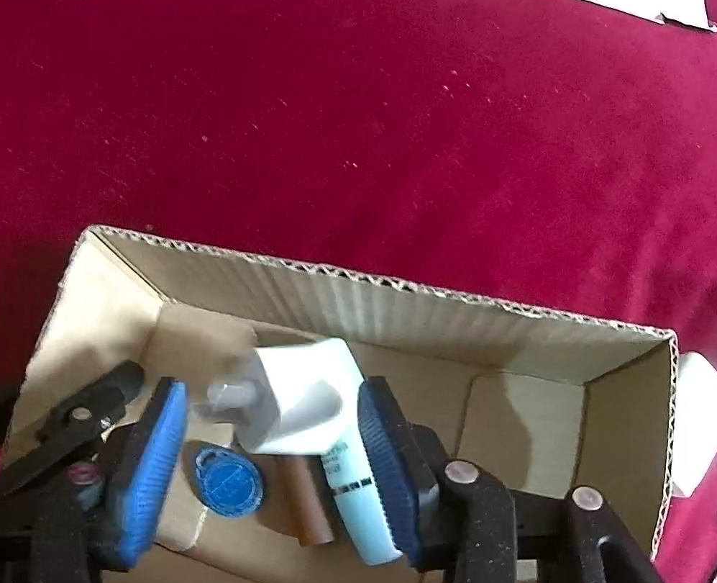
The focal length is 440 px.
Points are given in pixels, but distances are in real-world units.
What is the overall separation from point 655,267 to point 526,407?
0.101 meters

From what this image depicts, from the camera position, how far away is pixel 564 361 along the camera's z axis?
149mm

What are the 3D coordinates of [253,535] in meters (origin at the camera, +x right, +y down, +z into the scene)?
(-0.039, 0.101, 0.158)

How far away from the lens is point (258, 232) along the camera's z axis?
0.680 feet

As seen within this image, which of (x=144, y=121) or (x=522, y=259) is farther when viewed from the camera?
(x=144, y=121)

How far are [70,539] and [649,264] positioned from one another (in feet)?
0.793

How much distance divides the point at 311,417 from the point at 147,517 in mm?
78

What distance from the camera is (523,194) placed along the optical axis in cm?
20.4

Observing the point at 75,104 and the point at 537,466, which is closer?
the point at 537,466

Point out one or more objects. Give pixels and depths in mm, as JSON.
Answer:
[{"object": "pale-blue-and-white plastic bottle", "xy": [325, 407], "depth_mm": 148}]

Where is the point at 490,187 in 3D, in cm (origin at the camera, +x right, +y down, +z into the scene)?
(6.6, -4.9, 20.7)

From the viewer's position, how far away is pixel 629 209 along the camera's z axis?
0.198m

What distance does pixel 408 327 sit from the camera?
0.152 m

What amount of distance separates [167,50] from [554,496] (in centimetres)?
35.5

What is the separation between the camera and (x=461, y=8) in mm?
252

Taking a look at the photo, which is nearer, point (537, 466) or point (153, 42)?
point (537, 466)

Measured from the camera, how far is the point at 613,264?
19.0 centimetres

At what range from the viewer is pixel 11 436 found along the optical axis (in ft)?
0.362
